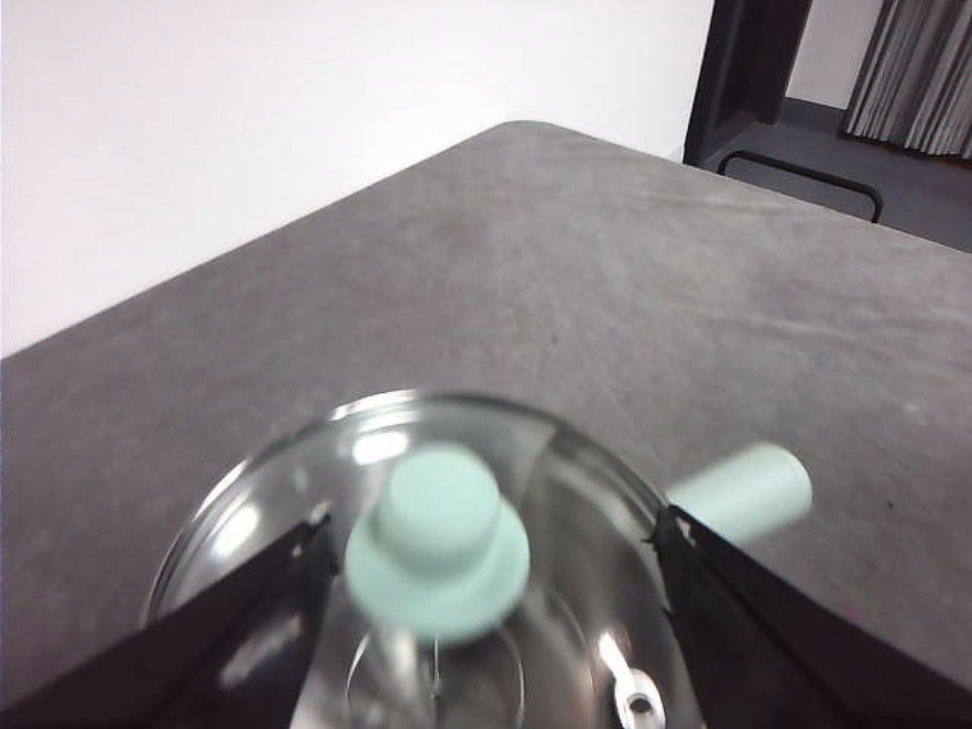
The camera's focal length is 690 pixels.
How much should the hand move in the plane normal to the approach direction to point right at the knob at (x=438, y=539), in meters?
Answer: Move 0.016 m to the left and 0.029 m down.
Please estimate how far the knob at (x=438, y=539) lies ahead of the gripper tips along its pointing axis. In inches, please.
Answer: About 1.6 in along the axis.
